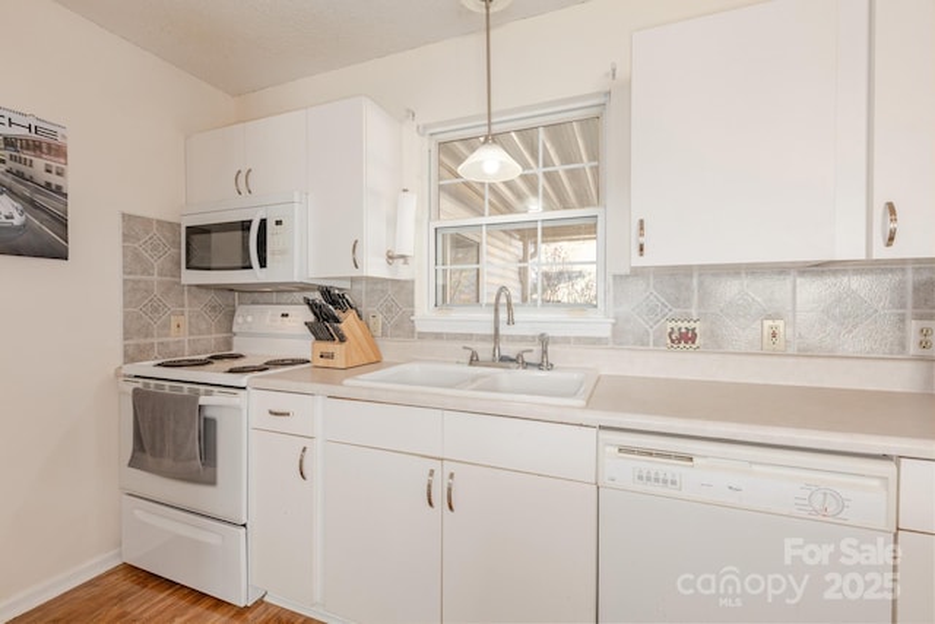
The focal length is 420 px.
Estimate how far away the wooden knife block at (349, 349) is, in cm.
200.2
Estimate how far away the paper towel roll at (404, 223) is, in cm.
206.8
